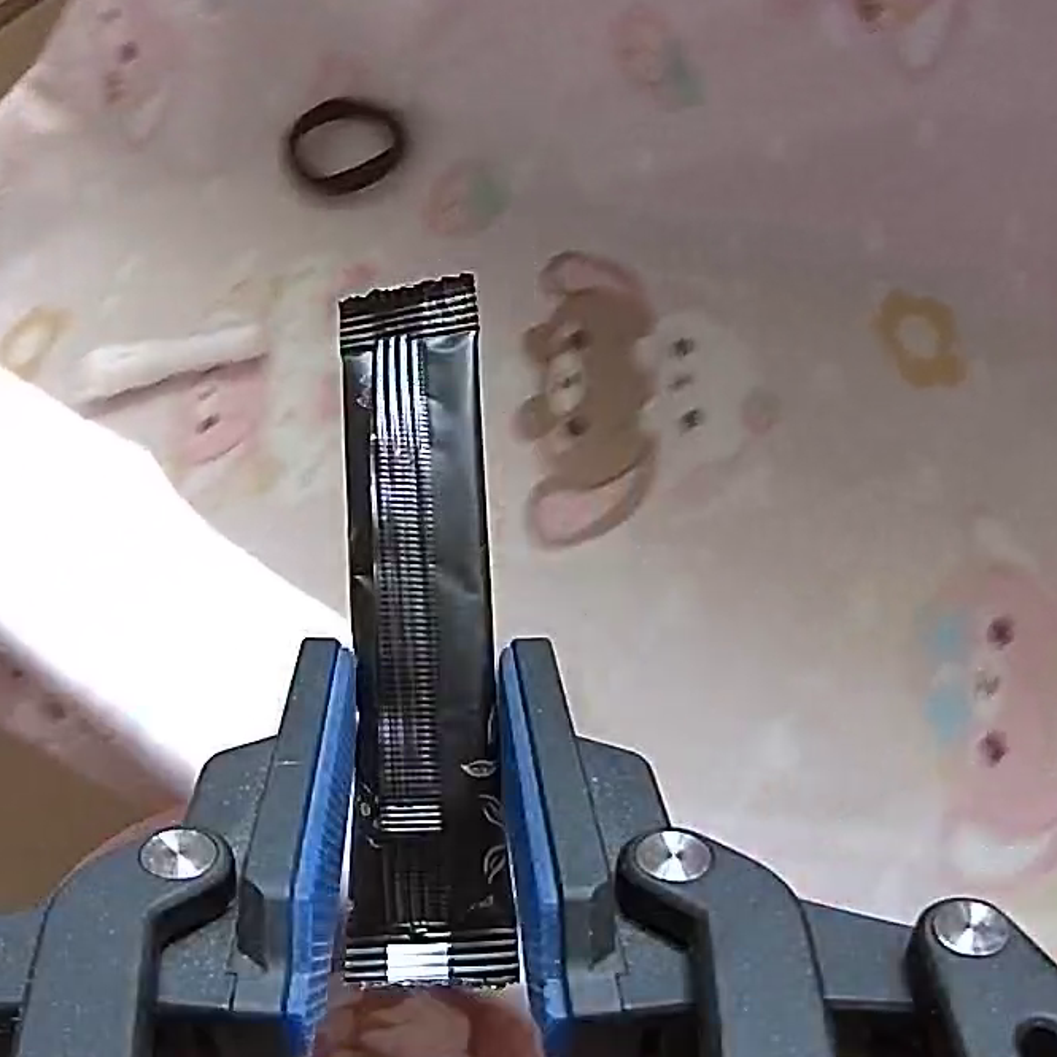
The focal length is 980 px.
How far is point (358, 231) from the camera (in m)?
0.304
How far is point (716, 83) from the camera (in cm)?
25.5
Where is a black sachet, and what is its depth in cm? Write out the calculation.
Pixel: (415, 552)
Edges: (351, 633), (493, 631)
Apparent size = √((493 - 351)² + (633 - 631)²) = 142 px
Real size ≈ 1.9 cm
Distance from the camera = focal length · real size / apparent size = 980 · 1.9 / 142 = 13.1 cm
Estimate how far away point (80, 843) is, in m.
0.608
